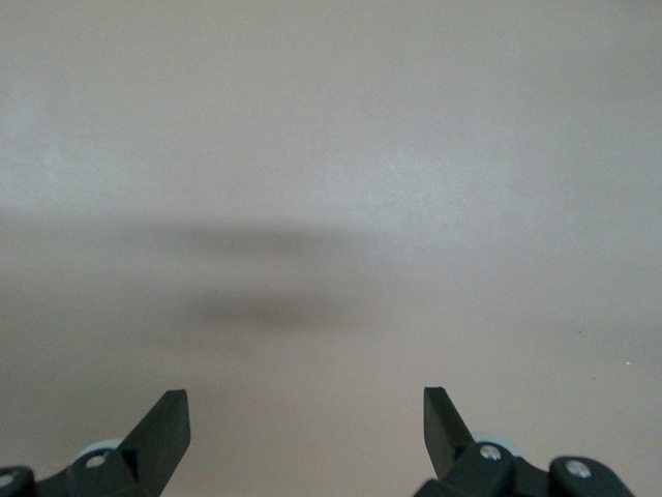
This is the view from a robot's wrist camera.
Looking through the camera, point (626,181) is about 42.4 cm away.
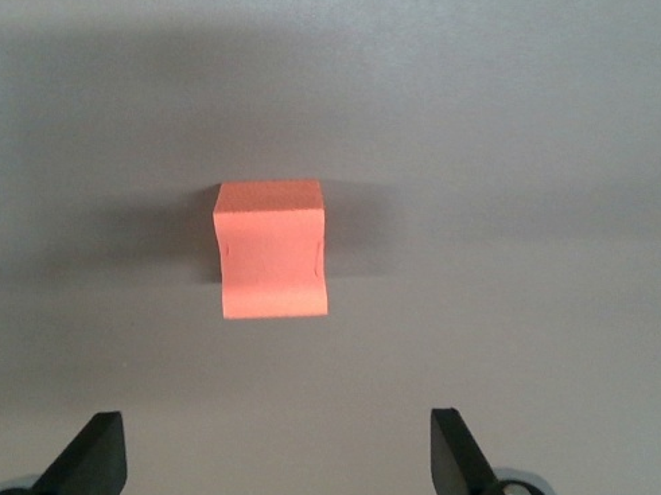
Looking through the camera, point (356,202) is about 33.1 cm away.
